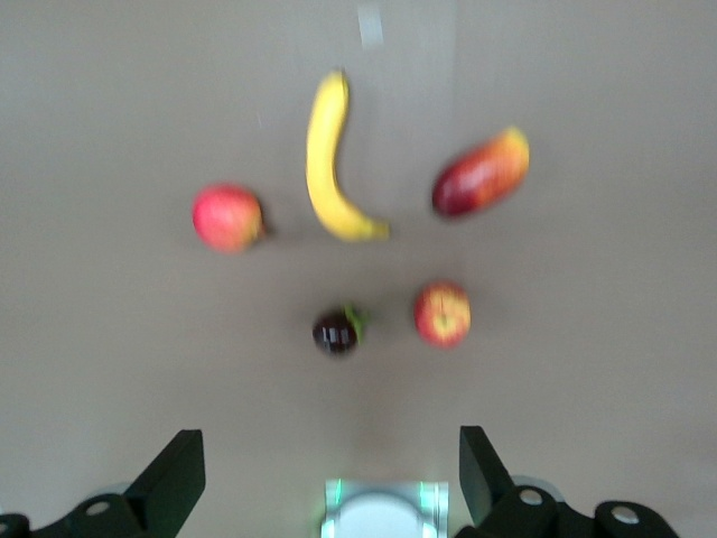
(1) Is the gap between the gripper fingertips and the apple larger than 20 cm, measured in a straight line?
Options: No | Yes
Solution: Yes
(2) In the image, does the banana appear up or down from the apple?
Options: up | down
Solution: up
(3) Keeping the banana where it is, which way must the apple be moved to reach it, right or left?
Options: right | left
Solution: left
